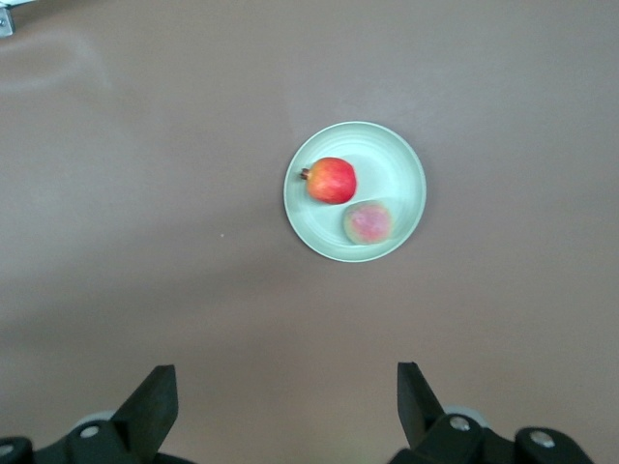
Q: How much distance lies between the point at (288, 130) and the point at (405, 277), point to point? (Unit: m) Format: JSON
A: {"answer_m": 0.317}
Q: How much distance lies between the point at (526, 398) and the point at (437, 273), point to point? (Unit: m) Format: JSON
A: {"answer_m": 0.295}
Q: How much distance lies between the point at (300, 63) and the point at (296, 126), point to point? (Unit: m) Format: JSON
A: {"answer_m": 0.096}
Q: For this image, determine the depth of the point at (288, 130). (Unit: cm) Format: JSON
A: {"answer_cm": 60.8}
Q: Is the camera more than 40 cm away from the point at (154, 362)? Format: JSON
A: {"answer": true}
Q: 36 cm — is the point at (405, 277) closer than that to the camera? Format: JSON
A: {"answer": false}
